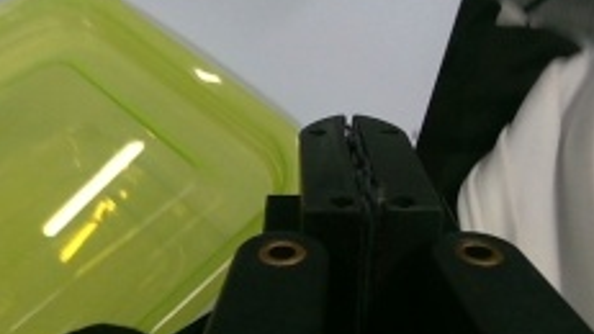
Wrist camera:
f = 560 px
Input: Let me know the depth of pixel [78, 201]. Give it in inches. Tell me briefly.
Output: The distance from the camera to pixel [78, 201] is 7.0 in.
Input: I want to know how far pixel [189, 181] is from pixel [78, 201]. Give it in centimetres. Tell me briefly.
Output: The distance separating pixel [189, 181] and pixel [78, 201] is roughly 3.5 cm.
